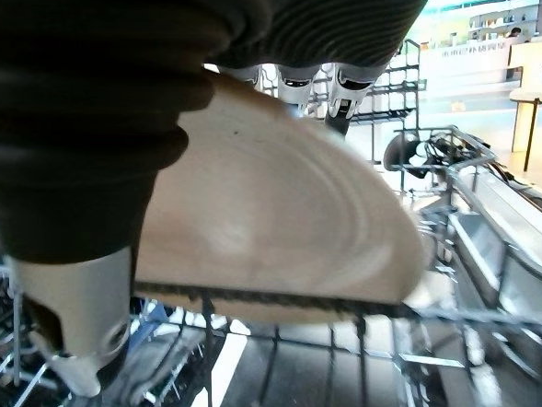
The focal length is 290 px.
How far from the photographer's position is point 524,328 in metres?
0.167

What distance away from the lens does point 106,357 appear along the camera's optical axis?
85mm

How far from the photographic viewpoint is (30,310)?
0.069m

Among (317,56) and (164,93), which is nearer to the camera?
(164,93)

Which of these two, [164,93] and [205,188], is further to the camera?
[205,188]

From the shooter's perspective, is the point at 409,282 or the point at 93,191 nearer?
the point at 93,191

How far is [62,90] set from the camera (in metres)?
0.045

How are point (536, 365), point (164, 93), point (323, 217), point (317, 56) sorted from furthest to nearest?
point (536, 365)
point (323, 217)
point (317, 56)
point (164, 93)

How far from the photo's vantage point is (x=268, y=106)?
0.102 m

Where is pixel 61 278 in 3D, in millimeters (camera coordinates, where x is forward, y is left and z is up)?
(64, 49, -17)

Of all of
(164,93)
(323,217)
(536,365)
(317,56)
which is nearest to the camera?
(164,93)

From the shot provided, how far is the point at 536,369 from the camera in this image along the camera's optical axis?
18.6 cm

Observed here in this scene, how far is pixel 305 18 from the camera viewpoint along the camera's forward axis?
0.078 m

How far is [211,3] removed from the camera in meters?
0.050

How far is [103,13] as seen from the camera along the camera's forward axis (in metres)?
0.041

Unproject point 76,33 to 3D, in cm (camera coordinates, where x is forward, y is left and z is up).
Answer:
(4.1, 2.8, 2.5)

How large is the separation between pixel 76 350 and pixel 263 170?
86mm

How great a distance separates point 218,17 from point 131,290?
0.246 feet

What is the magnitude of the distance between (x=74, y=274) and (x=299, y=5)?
0.274 feet

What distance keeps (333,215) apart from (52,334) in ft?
0.349

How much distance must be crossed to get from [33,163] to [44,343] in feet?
0.181

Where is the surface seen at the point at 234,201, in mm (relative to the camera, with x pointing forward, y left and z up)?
(138, 18, 1)
